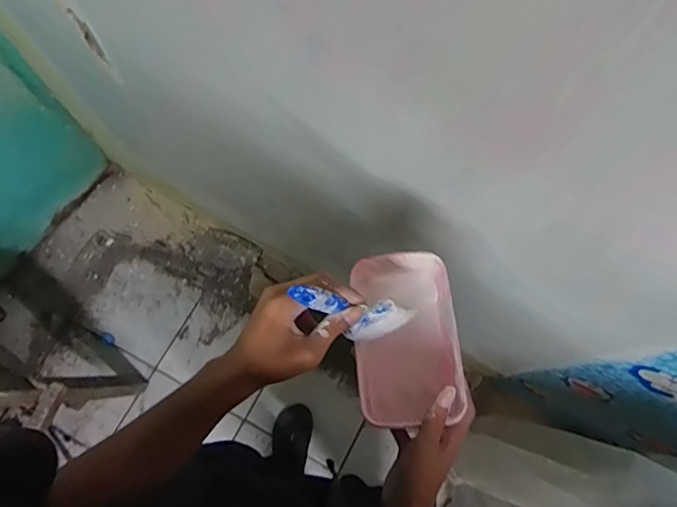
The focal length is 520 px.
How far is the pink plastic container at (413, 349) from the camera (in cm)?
58.9
